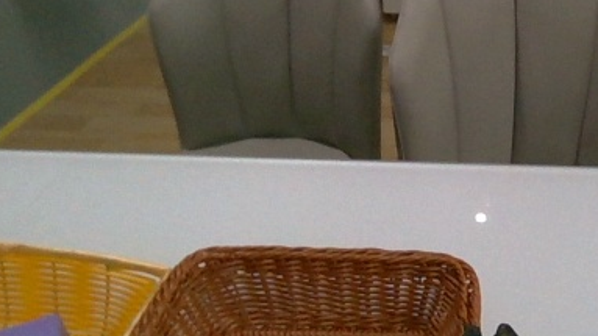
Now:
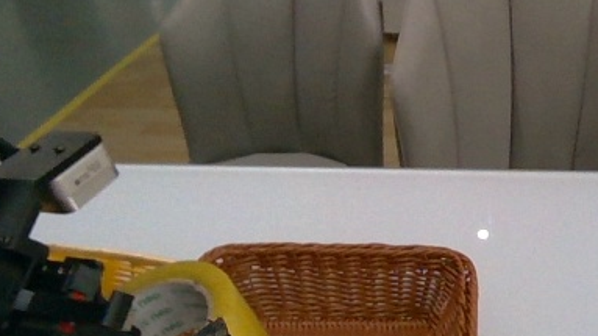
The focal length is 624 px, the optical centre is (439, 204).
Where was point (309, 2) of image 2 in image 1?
out of view
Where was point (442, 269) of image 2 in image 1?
[442, 277]
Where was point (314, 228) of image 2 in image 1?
[306, 226]
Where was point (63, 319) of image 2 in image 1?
moved
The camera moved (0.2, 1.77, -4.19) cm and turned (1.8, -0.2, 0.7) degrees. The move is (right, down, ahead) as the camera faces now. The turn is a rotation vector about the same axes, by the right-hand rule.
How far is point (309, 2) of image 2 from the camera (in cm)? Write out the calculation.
Match in image 1: out of view, so can't triangulate
Depth by eye ≈ 113.9 cm
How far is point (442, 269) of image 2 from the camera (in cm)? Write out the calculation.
Match in image 1: (442, 277)
Lens distortion: small
Corrected for the turn = (442, 277) rotated by (-1.8, 0.2, -0.7) degrees = (445, 297)
Parallax in y = 297 - 269 = 28 px
Pixels from centre = 297 - 204 = 93 px
Depth = (focal length × move down - pixels from centre × move ahead) / parallax = (624 × 1.77 - 93 × (-4.19)) / 28 = (1104.48 - (-389.67)) / 28 = 1494.15 / 28 = 53.4 cm
